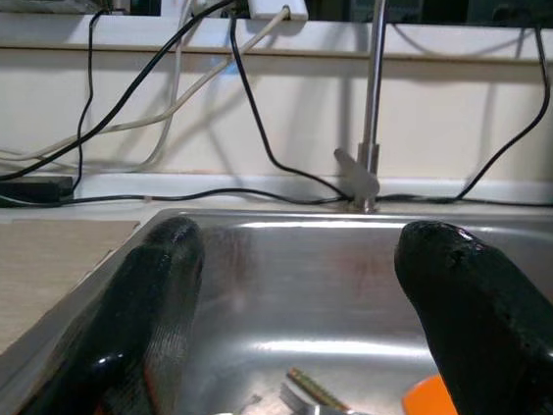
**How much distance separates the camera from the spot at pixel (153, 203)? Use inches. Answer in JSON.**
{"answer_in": 20.7}

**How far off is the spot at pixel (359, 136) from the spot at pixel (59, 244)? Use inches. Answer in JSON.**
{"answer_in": 15.7}

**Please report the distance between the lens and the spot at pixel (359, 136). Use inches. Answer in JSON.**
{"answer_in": 21.9}

